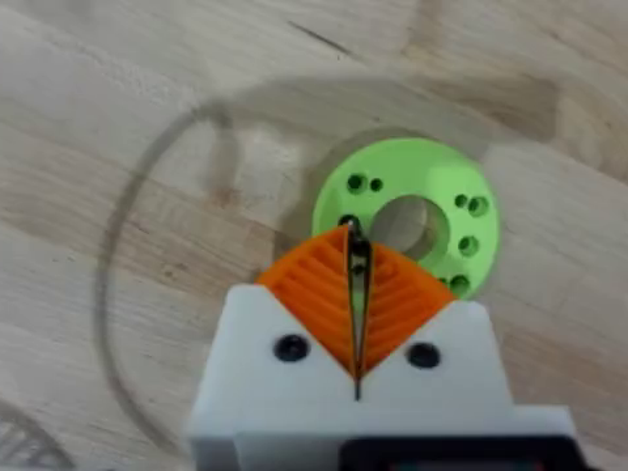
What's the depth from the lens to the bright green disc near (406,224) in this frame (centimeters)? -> 22.7 centimeters
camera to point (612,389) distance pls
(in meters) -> 0.258 meters
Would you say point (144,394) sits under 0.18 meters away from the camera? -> no
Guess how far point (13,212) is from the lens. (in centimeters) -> 22.6 centimeters
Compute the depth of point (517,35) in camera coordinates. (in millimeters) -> 219 millimeters
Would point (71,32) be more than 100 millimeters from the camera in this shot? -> yes
